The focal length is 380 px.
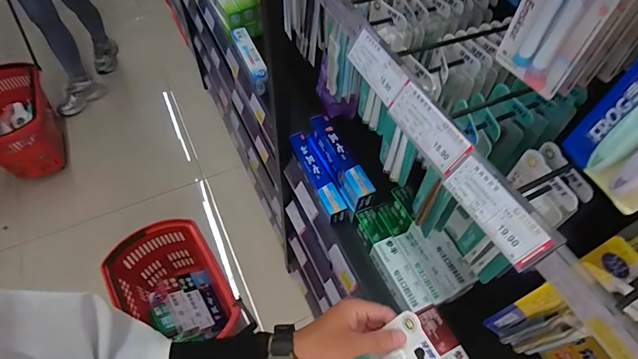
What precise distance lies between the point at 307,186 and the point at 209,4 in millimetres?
776

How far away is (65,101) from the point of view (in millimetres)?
1897

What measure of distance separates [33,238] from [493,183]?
191.6cm

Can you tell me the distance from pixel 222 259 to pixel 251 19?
1316 millimetres

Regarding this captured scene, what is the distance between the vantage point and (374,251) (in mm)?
762

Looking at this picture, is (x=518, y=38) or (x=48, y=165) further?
(x=48, y=165)

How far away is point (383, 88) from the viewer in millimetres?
414

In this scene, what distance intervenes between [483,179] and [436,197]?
0.584 feet

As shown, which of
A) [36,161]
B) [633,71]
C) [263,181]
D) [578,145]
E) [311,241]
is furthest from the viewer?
[36,161]

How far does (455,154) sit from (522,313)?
21.6 centimetres

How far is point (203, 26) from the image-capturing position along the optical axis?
1616mm

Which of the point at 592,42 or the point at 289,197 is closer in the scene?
the point at 592,42

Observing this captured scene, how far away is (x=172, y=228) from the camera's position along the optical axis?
4.276 feet

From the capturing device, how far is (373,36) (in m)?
0.42

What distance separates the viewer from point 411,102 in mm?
385

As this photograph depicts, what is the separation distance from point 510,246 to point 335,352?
0.21m

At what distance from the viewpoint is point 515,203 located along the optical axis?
31.3 centimetres

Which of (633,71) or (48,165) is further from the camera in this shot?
(48,165)

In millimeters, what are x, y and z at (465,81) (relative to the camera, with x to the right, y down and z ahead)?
(191, -129, 494)

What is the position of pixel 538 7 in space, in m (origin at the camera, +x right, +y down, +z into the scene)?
(0.170, -0.133, 0.292)

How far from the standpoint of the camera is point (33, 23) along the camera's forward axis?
69.38 inches

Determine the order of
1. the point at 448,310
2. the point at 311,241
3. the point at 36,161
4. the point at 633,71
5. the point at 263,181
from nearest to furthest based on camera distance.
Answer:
1. the point at 633,71
2. the point at 448,310
3. the point at 311,241
4. the point at 263,181
5. the point at 36,161

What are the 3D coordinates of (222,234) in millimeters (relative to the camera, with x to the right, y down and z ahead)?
(-528, 297, 2054)
